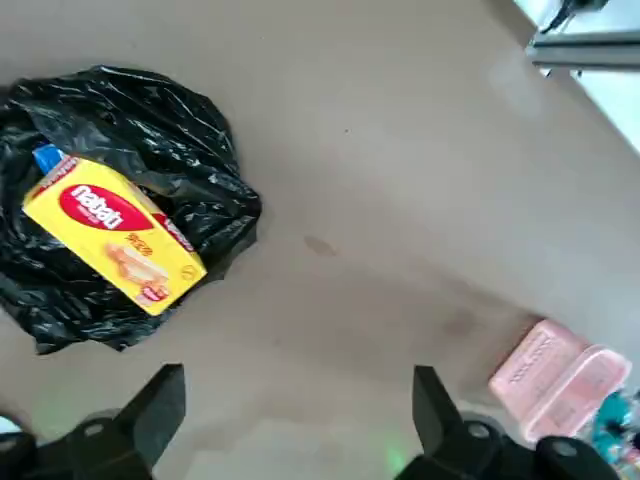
Depth reading at the point at [617, 292]? Tell me briefly. Somewhere near 104.1 cm.
Find the depth of the point at [152, 155]. Tell me briefly. Roughly 47.7 cm from the viewpoint.
the point at [616, 100] vs the point at [92, 82], which is further away
Tell me briefly. Probably the point at [616, 100].
What is the distance between the camera and the point at [51, 57]? Tell me briefly. Somewhere near 43.9 cm.
What depth would a depth sensor at the camera report for the point at [368, 92]? Tell me briefly. It's 57.9 cm away.
What depth does the camera see the point at [206, 181] at? Tell me briefly. 47.4 cm from the camera.
